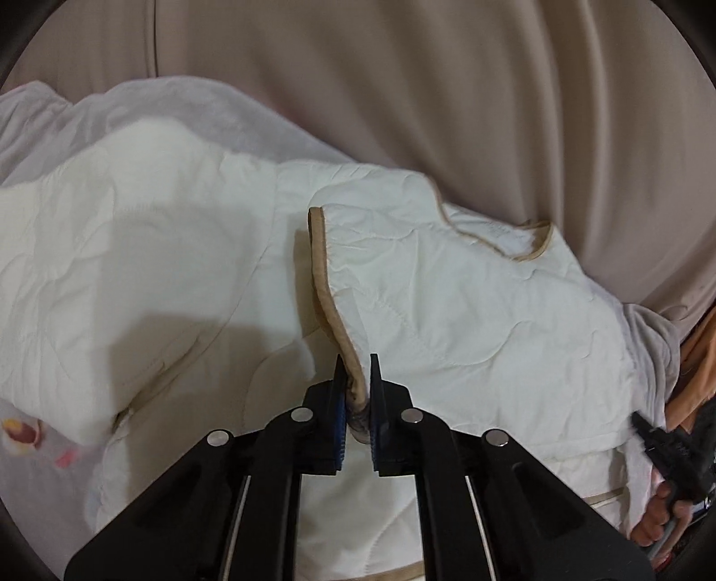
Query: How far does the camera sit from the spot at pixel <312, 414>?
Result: I'd estimate 0.08m.
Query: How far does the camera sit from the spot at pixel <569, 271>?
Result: I'd estimate 0.27m.
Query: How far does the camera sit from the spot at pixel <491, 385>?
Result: I'd estimate 0.18m.
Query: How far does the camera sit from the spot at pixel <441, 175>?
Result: I'd estimate 0.28m.
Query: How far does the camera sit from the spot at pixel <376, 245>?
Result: I'd estimate 0.20m.
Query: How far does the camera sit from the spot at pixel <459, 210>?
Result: I'd estimate 0.30m.
